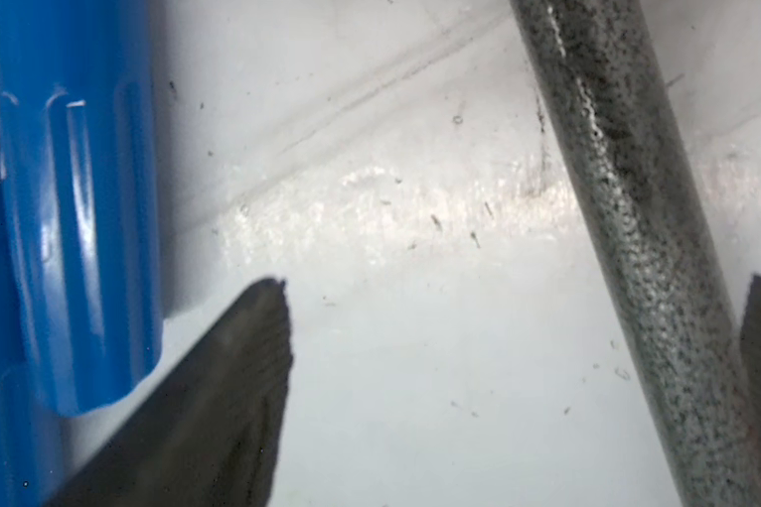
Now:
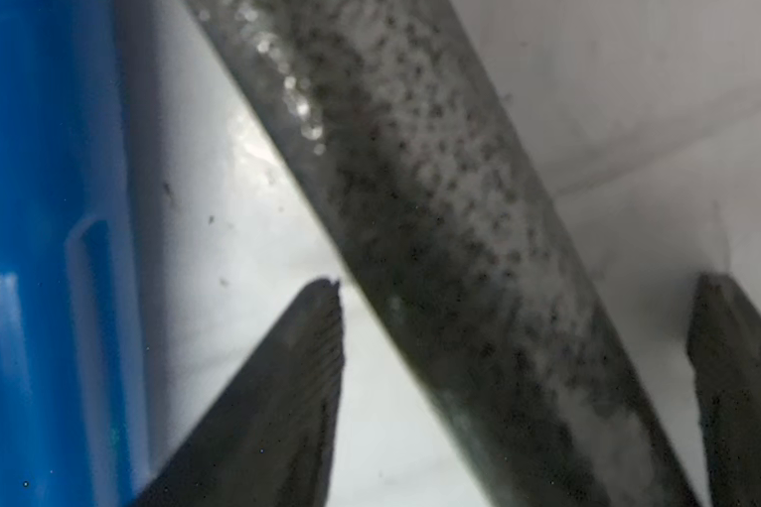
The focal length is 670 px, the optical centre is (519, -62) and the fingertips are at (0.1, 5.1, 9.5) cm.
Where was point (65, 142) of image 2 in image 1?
[114, 24]
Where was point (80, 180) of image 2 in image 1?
[123, 52]
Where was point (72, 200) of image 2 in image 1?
[118, 68]
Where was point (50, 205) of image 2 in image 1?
[105, 64]
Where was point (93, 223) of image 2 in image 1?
[129, 84]
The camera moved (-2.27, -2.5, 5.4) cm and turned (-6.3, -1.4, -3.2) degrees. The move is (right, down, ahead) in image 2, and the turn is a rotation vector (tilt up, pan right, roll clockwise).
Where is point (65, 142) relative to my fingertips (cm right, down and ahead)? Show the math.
Match in image 1: (114, 24)
Lens distortion: small
Without the rotation = (114, 24) rotated by (6.3, 1.4, 3.2) degrees = (136, -73)
Shift in y = -73 − 142 = -215 px
Pixels from centre = -73 − (-62) = -11 px
Depth = (focal length × move down − pixels from centre × move ahead) / shift = (670 × (-2.5) − (-11) × 5.4) / (-215) = (-1675 − (-59.4)) / (-215) = -1615.6 / (-215) = 7.5 cm
Right of the camera ≈ -5.1 cm
Down from the camera ≈ 2.1 cm
Offset = (right, down, depth) − fingertips = (-5.1, 2.1, 7.5) − (0.1, 5.1, 9.5) = (-5.2, -3.0, -2.0) cm
Between the fingers? no
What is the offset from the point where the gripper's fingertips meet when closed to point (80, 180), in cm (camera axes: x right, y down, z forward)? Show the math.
Match in image 1: (123, 52)
Lens distortion: small
Without the rotation = (123, 52) rotated by (6.3, 1.4, 3.2) degrees = (145, -45)
Shift in y = -45 − 180 = -225 px
Pixels from centre = -45 − (-62) = 17 px
Depth = (focal length × move down − pixels from centre × move ahead) / shift = (670 × (-2.5) − 17 × 5.4) / (-225) = (-1675 − 91.8) / (-225) = -1766.8 / (-225) = 7.9 cm
Right of the camera = (x − centre x) × depth / focal length = (80 − 519) × 7.9 / 670 = -5.2 cm
Down from the camera = (y − centre y) × depth / focal length = (180 − (-62)) × 7.9 / 670 = 2.9 cm
Offset = (right, down, depth) − fingertips = (-5.2, 2.9, 7.9) − (0.1, 5.1, 9.5) = (-5.3, -2.2, -1.6) cm
Between the fingers? no
